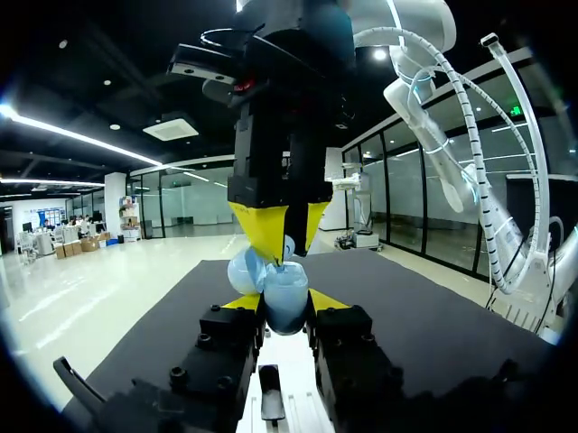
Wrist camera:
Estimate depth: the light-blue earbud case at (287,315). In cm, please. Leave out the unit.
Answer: 9.9
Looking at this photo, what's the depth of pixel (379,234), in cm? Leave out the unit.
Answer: 365.6
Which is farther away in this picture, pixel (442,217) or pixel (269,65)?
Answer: pixel (442,217)
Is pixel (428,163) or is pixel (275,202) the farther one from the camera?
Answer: pixel (428,163)
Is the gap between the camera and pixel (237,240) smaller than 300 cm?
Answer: no
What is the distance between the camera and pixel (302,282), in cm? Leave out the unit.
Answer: 10.3
